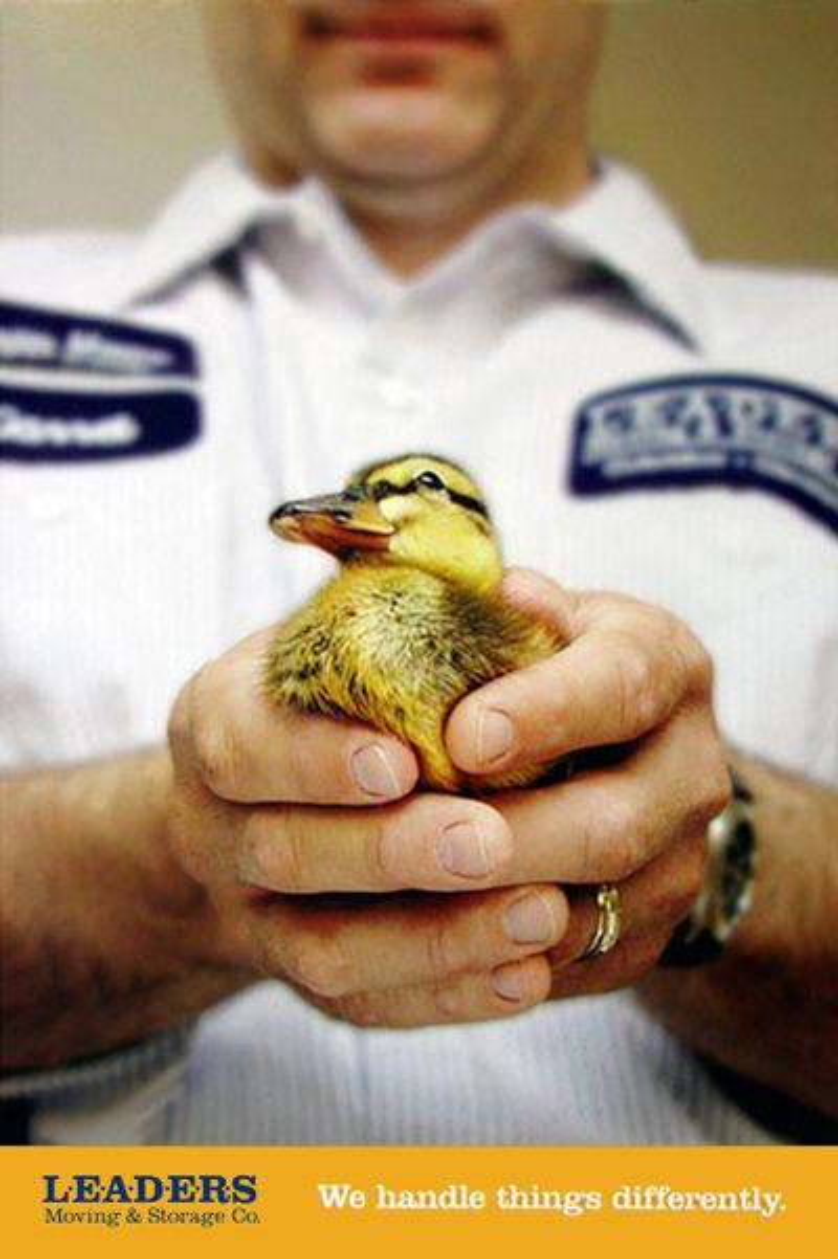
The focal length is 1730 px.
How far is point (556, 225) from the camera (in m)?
0.605
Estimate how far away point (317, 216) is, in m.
0.603
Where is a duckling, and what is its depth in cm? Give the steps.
Pixel: (405, 610)
Edge pixels: (380, 464), (430, 786)
Size in pixels = √((430 − 380)² + (786 − 464)²) = 326 px
True size ≈ 7.4 cm
Distance from the camera = focal length × true size ÷ size in pixels = 1730 × 7.4 ÷ 326 = 39.3 cm
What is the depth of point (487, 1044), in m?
0.559
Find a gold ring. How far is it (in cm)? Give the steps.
Pixel: (604, 922)
Edge pixels: (591, 960), (612, 885)
Size in pixels = √((612 − 591)² + (960 − 885)²) = 78 px
True size ≈ 1.9 cm
Distance from the camera = focal length × true size ÷ size in pixels = 1730 × 1.9 ÷ 78 = 42.1 cm
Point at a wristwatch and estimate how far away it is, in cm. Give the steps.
Pixel: (719, 885)
Edge pixels: (692, 964), (746, 786)
Size in pixels = √((746 − 692)² + (964 − 786)²) = 186 px
True size ≈ 5.4 cm
Distance from the camera = focal length × true size ÷ size in pixels = 1730 × 5.4 ÷ 186 = 50.2 cm
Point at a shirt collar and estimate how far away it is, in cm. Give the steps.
Pixel: (570, 229)
Edge pixels: (156, 221), (696, 258)
Size in pixels = √((696 − 156)² + (258 − 221)²) = 541 px
True size ≈ 18.6 cm
Distance from the camera = focal length × true size ÷ size in pixels = 1730 × 18.6 ÷ 541 = 59.5 cm
